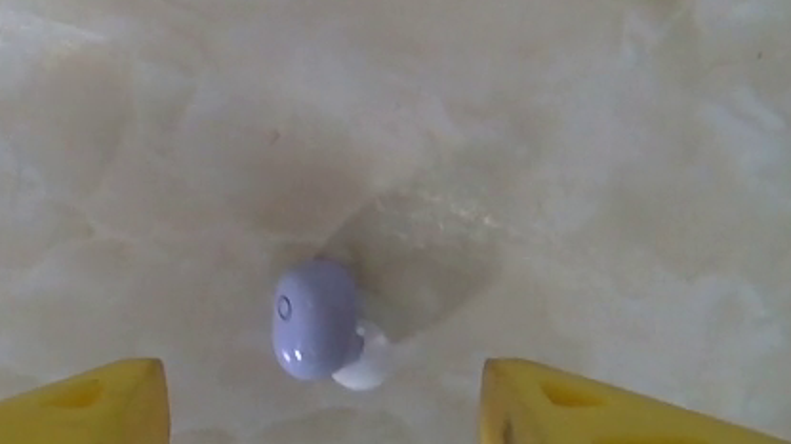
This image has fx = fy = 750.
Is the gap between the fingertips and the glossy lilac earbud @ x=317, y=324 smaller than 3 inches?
Yes
